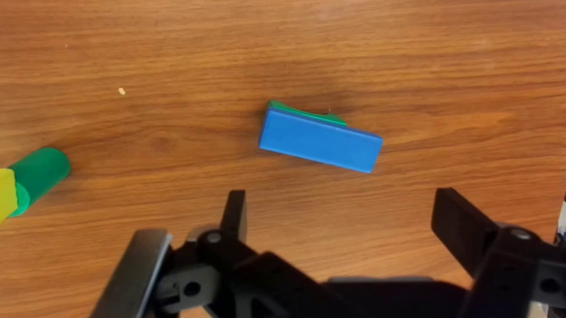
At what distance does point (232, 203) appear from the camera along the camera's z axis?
136 mm

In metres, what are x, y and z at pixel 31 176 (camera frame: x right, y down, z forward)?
(-0.171, 0.012, 0.235)

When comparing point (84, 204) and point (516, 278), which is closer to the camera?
point (516, 278)

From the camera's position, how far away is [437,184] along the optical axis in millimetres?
317

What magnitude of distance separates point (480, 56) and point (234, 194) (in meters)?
0.245

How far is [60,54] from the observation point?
0.251m

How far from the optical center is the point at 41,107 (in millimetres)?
263

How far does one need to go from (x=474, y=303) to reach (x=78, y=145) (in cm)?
28.9

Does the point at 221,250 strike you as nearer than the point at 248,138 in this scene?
Yes

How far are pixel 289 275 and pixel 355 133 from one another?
0.574 feet

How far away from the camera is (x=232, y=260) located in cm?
9.9

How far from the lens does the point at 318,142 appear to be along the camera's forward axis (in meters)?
0.248

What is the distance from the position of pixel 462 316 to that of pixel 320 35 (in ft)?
0.750

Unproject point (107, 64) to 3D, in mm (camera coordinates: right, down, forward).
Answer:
(-130, -70, 257)

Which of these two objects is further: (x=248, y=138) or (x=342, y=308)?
(x=248, y=138)

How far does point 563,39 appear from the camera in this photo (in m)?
0.281

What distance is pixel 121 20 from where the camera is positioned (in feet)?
0.812

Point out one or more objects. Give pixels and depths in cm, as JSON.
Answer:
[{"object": "blue block", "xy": [321, 141], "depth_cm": 24.8}]
